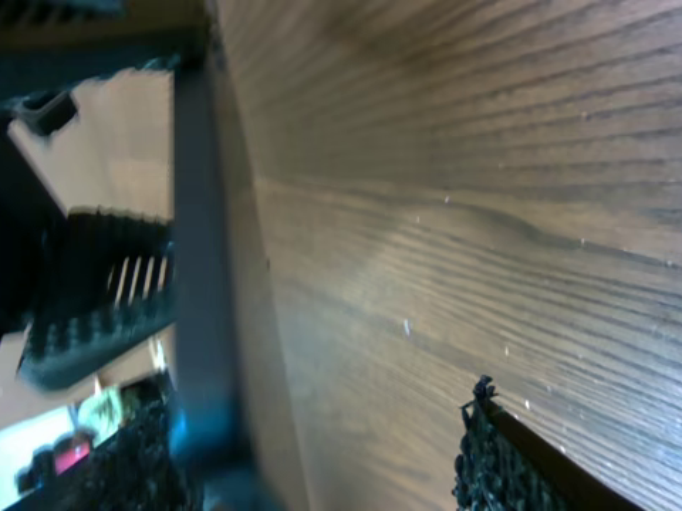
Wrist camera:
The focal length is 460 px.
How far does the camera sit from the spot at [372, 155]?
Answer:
21.4 cm
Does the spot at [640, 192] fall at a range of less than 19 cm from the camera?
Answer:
yes
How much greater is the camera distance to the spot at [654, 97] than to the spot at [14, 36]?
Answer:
4.2 cm
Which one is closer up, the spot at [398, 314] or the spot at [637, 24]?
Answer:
the spot at [637, 24]
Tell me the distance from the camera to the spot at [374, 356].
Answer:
26.3 cm
